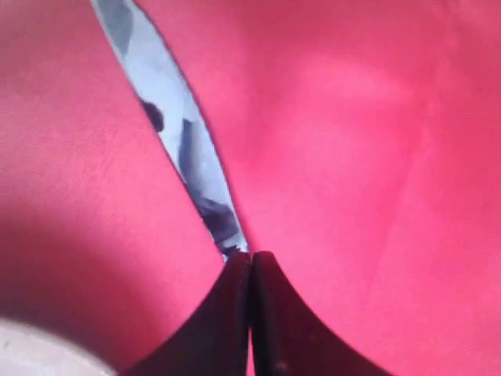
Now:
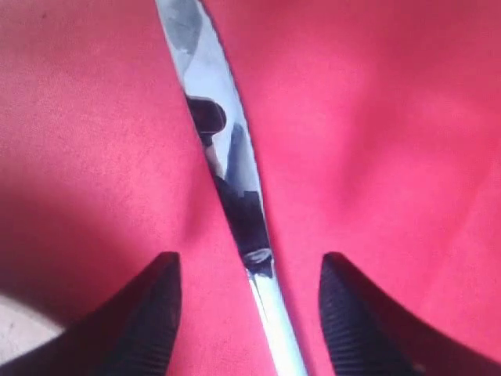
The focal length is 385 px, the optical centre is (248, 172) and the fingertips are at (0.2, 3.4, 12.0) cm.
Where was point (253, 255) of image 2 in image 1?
[227, 242]
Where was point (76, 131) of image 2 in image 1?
[37, 149]
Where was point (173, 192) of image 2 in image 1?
[143, 195]
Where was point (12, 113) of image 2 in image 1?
out of view
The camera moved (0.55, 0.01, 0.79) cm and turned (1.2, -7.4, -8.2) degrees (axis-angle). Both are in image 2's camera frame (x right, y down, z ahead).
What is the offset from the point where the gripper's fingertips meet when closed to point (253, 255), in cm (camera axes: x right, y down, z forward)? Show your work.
In image 1: (227, 242)
Lens distortion: small, but the point shifts too little to triangulate reliably
Estimated depth ≈ 14.0 cm
Right of the camera = (x - centre x) * depth / focal length = (253 - 248) * 14.0 / 385 = 0.2 cm
Down from the camera = (y - centre y) * depth / focal length = (255 - 172) * 14.0 / 385 = 3.0 cm
From the fingertips = (right, down, depth) - fingertips = (0.2, 3.0, 14.0) - (0.2, 3.4, 12.0) = (0.0, -0.4, 2.0) cm
Is that point where the fingertips would close? no
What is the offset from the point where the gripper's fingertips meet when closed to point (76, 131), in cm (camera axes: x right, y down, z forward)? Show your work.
In image 1: (37, 149)
Lens distortion: small
With the camera's turn undone = (37, 149) rotated by (-1.2, 7.4, 8.2) degrees = (102, 134)
Disparity in x = 102 - 76 = 26 px
Pixels from centre = 102 - 248 = -146 px
Depth = (focal length * move right - pixels from centre * move ahead) / disparity = (385 * 0.55 - (-146) * 0.79) / 26 = (211.75 - (-115.34)) / 26 = 327.09 / 26 = 12.6 cm
Right of the camera = (x - centre x) * depth / focal length = (76 - 248) * 12.6 / 385 = -5.6 cm
Down from the camera = (y - centre y) * depth / focal length = (131 - 172) * 12.6 / 385 = -1.3 cm
From the fingertips = (right, down, depth) - fingertips = (-5.6, -1.3, 12.6) - (0.2, 3.4, 12.0) = (-5.8, -4.7, 0.6) cm
Is that point where the fingertips would close? no
